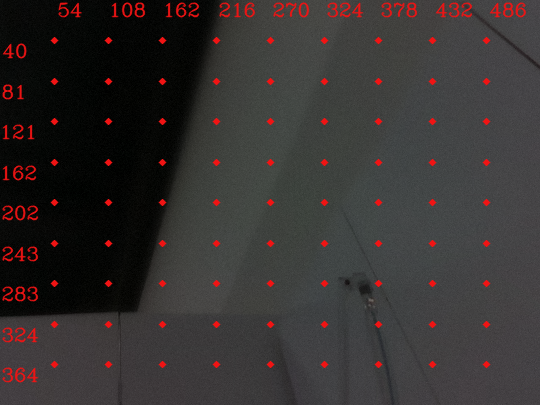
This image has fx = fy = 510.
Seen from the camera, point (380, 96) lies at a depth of 1.15m.
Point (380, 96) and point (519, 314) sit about 0.68m from each other.
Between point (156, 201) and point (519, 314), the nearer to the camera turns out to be point (519, 314).
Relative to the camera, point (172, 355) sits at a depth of 1.08m.
